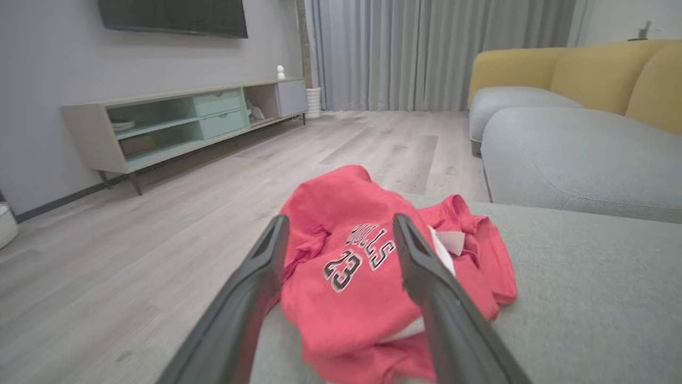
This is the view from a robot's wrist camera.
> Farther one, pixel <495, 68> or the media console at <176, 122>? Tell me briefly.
I think pixel <495, 68>.
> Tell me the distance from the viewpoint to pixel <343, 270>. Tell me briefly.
Roughly 0.21m.
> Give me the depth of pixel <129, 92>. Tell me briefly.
About 1.63m.
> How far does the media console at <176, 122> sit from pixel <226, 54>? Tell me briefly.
Straight line: 1.05m.
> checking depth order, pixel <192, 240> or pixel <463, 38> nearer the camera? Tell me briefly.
Pixel <192, 240>, by the look of it.
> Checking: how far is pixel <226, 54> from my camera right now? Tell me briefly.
It's 2.29m away.
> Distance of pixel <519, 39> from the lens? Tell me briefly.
Looks like 2.83m.
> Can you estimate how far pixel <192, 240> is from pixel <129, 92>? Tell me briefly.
That's roughly 1.30m.
